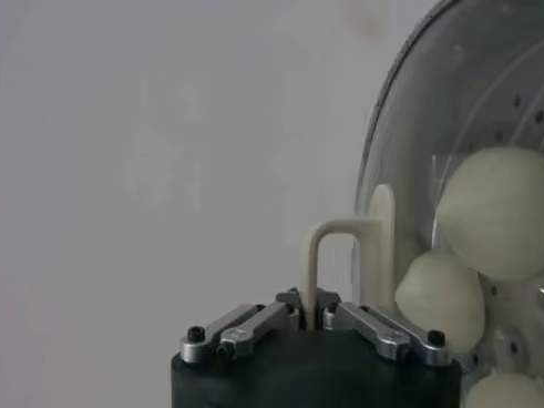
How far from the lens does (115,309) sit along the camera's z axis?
1.573ft

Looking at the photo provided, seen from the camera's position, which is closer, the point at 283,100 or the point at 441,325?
the point at 441,325

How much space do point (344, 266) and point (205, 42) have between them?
357 mm

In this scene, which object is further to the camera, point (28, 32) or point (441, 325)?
point (28, 32)

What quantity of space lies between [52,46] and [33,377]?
16.77 inches

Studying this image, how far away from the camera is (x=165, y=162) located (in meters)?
0.493

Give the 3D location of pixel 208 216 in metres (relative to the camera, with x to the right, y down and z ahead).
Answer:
(-0.083, 0.017, 0.490)

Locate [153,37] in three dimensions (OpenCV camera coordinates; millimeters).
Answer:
(-158, -223, 496)

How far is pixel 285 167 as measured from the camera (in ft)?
1.630

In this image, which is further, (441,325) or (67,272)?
(67,272)

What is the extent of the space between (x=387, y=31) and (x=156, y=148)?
358 mm

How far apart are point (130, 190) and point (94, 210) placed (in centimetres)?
5.2

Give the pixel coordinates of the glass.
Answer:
(412, 123)

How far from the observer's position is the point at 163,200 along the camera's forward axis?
49.0cm

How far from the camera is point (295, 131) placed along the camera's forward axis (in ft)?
1.639

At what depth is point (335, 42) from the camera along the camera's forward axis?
50.3cm

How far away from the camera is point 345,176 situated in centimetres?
49.9

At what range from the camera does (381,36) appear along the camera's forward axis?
50.5 cm
